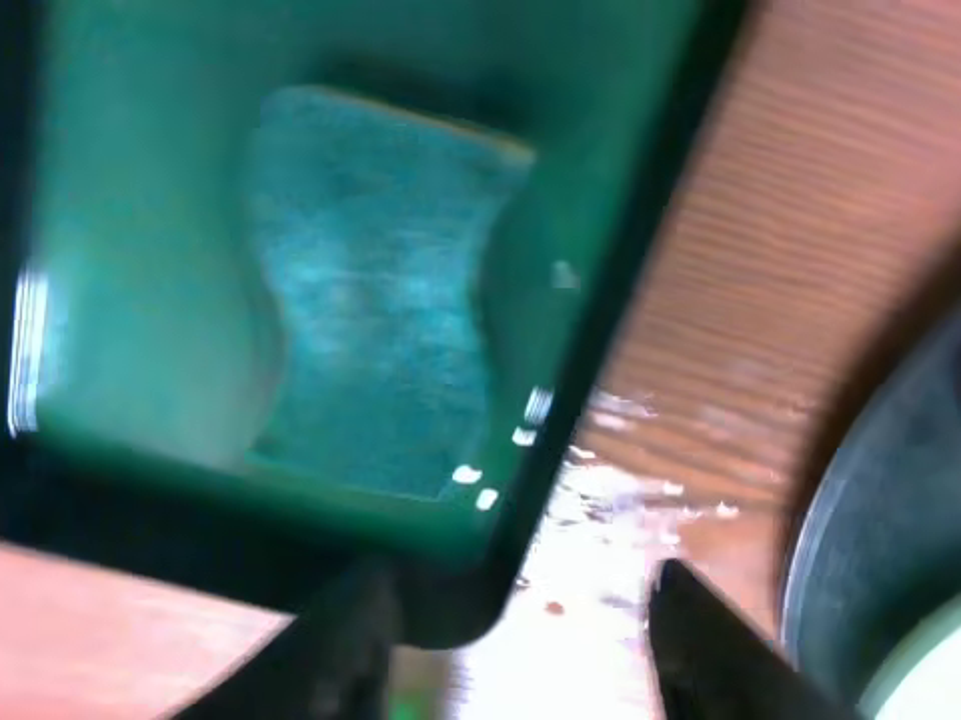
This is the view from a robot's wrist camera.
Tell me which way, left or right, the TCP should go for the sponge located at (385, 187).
Left.
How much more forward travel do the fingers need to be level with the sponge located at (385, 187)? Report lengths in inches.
Roughly 4.2 inches.
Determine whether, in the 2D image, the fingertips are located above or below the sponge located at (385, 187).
Below.
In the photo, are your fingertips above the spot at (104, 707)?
Yes.
